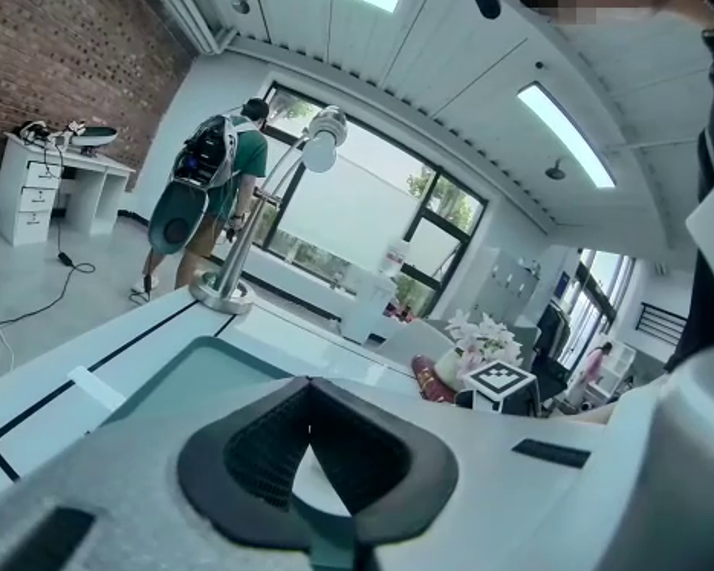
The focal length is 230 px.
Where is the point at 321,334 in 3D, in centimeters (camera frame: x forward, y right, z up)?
(58.4, -8.7, -12.7)

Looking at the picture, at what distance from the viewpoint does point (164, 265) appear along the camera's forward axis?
1.842 meters

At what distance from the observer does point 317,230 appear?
299.1 centimetres

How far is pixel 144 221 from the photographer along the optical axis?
7.319ft

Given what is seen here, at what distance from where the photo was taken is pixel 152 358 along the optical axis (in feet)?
0.701

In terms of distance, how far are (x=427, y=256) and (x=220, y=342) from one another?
11.046 ft

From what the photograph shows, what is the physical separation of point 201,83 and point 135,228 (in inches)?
85.52

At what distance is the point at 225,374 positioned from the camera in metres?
0.277

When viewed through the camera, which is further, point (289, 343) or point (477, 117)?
point (477, 117)

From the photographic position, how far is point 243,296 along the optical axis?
46.8cm

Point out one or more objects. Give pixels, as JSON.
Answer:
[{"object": "brick wall", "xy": [31, 43]}]

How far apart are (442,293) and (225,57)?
15.153 feet

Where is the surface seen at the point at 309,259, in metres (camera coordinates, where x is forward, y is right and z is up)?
(3.074, -0.638, 0.353)

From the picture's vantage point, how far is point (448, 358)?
579 mm

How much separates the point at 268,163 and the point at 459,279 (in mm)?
3122

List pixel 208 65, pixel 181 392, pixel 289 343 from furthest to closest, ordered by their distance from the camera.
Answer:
pixel 208 65 > pixel 289 343 > pixel 181 392

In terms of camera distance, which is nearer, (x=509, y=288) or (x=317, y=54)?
(x=317, y=54)

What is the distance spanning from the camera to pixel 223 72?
1.962m
